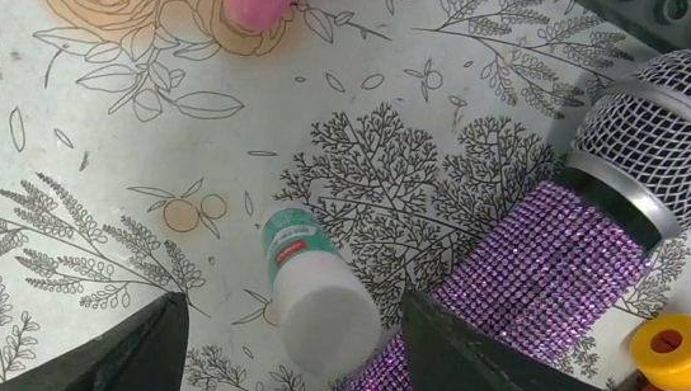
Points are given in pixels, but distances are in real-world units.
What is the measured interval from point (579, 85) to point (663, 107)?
0.133ft

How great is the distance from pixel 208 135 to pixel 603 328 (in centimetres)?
16.5

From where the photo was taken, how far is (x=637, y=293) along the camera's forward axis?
21.6cm

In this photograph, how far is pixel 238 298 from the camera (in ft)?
0.60

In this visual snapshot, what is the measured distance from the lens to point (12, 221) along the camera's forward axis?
0.538ft

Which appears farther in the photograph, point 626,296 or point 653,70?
point 626,296

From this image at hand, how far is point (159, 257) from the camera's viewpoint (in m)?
0.18

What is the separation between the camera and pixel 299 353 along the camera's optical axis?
10.5 centimetres

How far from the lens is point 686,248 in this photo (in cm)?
21.6

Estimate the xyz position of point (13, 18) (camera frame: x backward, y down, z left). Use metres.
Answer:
(-0.155, -0.052, 0.097)

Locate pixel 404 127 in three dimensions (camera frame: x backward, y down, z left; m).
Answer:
(-0.184, -0.022, -0.019)

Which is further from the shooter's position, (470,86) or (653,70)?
(470,86)

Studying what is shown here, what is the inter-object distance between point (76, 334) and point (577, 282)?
15.8 centimetres

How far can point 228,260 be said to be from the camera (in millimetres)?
181

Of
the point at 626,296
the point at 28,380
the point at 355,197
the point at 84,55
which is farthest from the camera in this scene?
the point at 626,296

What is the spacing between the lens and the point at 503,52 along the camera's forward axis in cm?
18.7

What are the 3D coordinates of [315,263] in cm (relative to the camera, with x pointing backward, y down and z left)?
(-11.6, 1.5, 0.7)

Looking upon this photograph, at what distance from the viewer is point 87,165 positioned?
16.6 cm

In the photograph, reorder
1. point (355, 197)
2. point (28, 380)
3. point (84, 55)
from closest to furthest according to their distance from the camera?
point (28, 380)
point (84, 55)
point (355, 197)

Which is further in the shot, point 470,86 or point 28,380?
point 470,86

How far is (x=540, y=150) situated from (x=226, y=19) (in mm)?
113

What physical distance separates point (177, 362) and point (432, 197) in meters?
0.10

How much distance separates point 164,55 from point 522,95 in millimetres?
116
